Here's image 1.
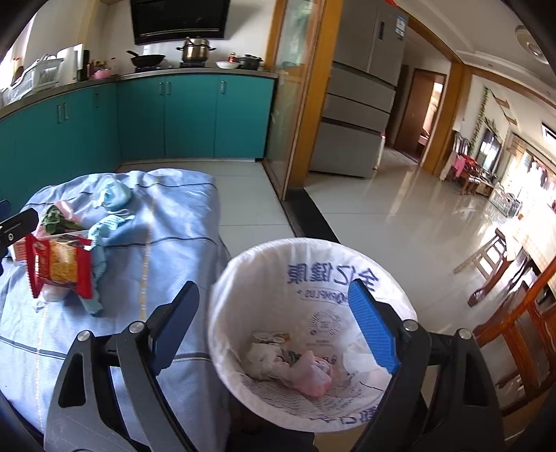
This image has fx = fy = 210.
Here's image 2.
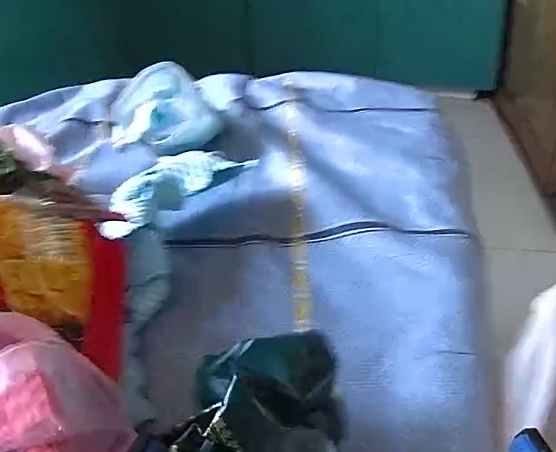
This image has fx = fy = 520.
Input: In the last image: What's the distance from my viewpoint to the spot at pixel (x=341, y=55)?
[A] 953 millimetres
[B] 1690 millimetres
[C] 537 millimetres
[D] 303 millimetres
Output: [B] 1690 millimetres
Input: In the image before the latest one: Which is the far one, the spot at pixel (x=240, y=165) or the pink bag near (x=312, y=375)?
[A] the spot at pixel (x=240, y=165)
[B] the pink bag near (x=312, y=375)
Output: [A] the spot at pixel (x=240, y=165)
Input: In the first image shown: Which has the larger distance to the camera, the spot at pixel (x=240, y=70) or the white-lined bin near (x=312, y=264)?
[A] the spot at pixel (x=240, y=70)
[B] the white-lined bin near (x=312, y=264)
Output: [A] the spot at pixel (x=240, y=70)
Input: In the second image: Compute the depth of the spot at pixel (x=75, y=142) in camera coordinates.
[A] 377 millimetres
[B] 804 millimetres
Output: [A] 377 millimetres
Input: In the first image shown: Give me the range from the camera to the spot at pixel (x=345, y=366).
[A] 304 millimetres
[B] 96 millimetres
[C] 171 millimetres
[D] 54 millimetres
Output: [A] 304 millimetres
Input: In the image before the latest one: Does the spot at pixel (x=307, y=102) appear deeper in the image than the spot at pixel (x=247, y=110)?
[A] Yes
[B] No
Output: [B] No
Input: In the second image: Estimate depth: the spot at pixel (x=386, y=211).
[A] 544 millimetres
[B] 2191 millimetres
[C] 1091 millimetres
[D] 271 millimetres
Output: [D] 271 millimetres
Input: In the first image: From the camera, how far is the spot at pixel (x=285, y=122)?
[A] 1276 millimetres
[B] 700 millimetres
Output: [A] 1276 millimetres
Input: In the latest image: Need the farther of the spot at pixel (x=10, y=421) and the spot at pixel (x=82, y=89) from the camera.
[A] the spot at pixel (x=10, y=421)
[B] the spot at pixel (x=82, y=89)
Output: [B] the spot at pixel (x=82, y=89)
